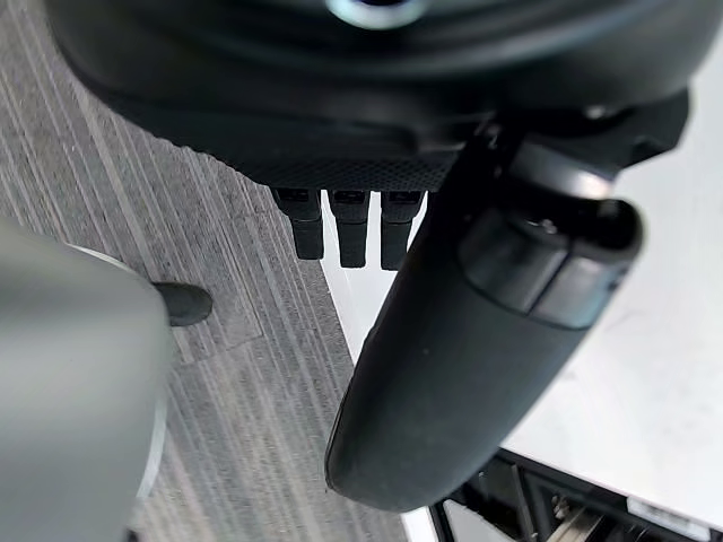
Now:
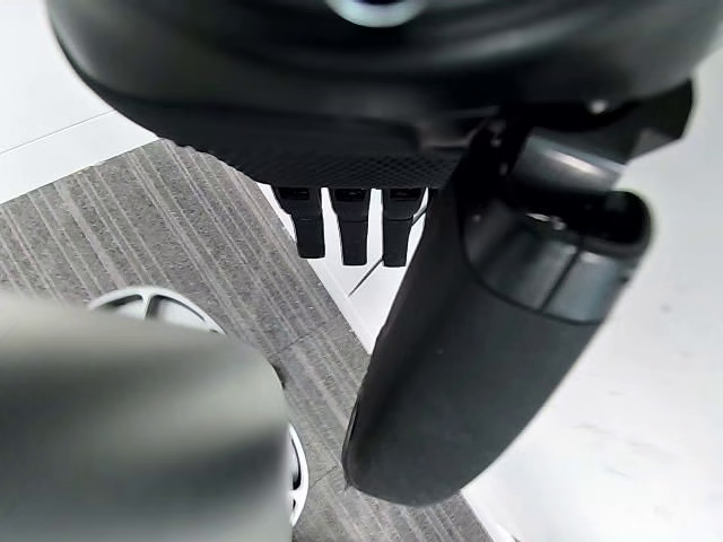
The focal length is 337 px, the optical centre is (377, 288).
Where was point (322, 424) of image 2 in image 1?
[259, 294]
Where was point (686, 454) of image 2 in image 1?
hidden
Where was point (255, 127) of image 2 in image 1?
on the gripper
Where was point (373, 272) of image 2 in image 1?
hidden
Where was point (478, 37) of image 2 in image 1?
on the gripper
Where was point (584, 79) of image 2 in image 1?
on the gripper
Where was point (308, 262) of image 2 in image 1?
hidden
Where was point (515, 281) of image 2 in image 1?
on the gripper
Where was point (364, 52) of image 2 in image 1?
on the gripper
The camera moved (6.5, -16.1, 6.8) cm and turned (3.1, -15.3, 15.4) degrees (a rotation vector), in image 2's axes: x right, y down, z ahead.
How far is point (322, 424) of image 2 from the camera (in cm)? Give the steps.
In image 1: (259, 294)
Lens distortion: small
Corrected for the turn = (259, 294) rotated by (-3.1, 15.3, -15.4) degrees = (360, 329)
Shift in y = 329 − 424 = -95 px
Pixels from centre = 329 − 288 = 41 px
Depth = (focal length × move down − pixels from centre × move ahead) ÷ shift = (337 × (-16.1) − 41 × 6.8) ÷ (-95) = (-5425.7 − 278.8) ÷ (-95) = -5704.5 ÷ (-95) = 60.0 cm
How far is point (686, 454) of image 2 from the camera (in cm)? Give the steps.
In image 1: hidden, so can't triangulate
Depth ≈ 16.0 cm
